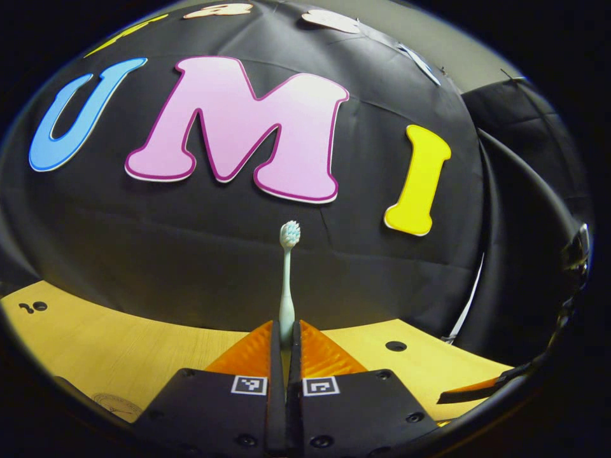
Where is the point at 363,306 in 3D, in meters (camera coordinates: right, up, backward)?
(0.147, -0.216, -0.462)

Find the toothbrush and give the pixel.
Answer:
(287, 280)

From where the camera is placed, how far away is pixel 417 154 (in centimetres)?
43.3

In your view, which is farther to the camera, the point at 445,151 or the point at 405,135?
the point at 445,151

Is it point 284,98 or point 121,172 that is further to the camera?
point 284,98

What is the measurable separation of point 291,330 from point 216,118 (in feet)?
1.137

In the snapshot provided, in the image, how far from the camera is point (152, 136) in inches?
8.93

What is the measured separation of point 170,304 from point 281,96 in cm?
49.6

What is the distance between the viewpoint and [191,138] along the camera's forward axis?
0.260m

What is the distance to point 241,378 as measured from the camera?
0.192 ft

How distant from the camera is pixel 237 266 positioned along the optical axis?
34.1 centimetres

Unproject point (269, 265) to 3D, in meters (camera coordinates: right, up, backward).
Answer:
(-0.065, -0.076, -0.362)

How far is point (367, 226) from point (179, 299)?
0.414 metres

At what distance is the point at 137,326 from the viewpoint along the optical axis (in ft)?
0.867

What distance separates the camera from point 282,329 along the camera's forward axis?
12.4 centimetres

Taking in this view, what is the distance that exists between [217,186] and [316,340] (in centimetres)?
28.8

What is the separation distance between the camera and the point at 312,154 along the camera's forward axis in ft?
1.139

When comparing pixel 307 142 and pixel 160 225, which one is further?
pixel 307 142
